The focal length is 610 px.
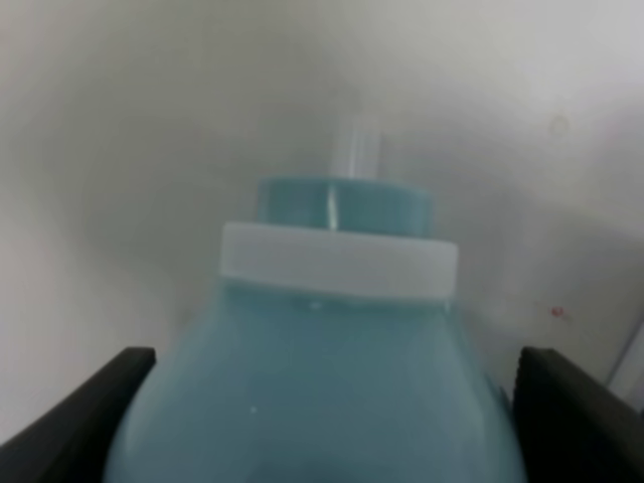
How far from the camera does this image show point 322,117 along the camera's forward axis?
136 mm

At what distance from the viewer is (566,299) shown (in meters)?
0.133

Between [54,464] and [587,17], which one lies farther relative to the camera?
[587,17]

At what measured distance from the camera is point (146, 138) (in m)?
0.144

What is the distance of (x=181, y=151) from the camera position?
143mm

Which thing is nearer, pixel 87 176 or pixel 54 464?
pixel 54 464

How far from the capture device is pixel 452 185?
0.438 ft

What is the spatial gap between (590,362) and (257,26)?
103 millimetres

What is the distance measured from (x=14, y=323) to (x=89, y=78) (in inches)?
2.52

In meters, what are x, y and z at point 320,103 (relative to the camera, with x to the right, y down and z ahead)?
(-0.001, -0.031, 0.135)

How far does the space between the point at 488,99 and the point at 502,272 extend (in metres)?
0.037

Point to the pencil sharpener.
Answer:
(322, 303)

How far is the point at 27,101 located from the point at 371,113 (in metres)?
0.083

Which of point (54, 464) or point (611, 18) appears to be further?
point (611, 18)

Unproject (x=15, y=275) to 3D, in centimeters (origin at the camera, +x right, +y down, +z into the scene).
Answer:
(-7.7, 0.8, 15.4)

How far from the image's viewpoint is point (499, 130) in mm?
130

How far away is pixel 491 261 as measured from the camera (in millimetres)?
134

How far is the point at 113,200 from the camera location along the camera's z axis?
0.484 ft
